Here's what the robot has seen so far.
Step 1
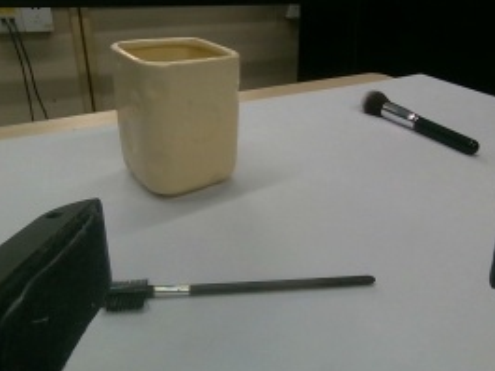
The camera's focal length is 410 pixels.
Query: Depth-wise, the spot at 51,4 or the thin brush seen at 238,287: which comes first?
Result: thin brush seen at 238,287
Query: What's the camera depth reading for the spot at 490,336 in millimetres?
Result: 219
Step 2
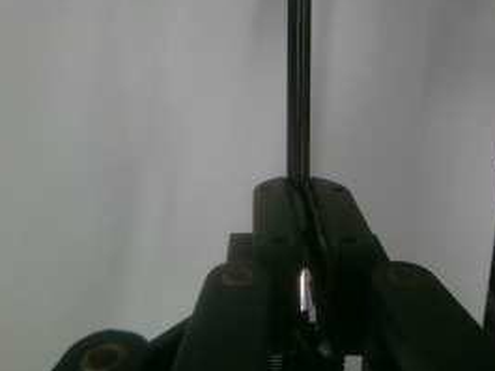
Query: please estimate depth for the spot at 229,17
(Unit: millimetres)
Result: 202
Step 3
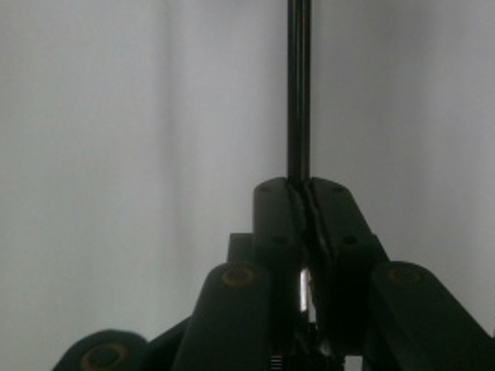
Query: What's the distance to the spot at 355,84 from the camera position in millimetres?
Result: 164
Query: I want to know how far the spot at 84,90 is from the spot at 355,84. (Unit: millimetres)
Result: 106
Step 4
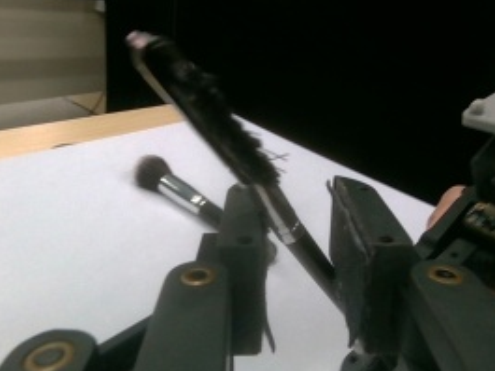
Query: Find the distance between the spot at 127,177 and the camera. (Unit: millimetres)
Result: 401
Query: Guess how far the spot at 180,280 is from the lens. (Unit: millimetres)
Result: 69
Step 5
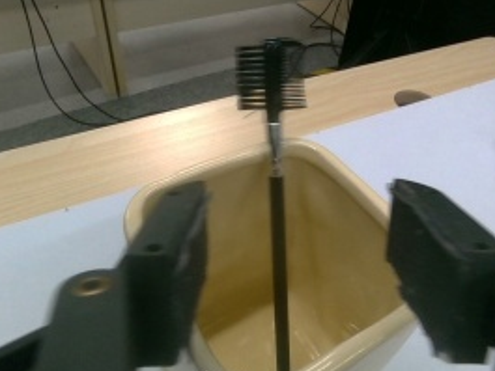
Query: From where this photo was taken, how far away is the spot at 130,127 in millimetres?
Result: 358
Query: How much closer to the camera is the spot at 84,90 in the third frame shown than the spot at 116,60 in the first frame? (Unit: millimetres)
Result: 147
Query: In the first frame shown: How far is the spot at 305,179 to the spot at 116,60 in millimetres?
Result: 184
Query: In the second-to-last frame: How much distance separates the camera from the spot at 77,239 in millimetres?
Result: 307
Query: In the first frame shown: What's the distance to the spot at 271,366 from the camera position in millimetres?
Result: 199
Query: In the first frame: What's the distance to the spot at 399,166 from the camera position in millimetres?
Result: 400
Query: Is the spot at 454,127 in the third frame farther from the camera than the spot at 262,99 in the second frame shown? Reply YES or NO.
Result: NO
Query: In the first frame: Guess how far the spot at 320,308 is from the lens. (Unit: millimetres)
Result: 234
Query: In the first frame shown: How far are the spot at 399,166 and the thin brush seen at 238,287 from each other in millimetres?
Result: 236
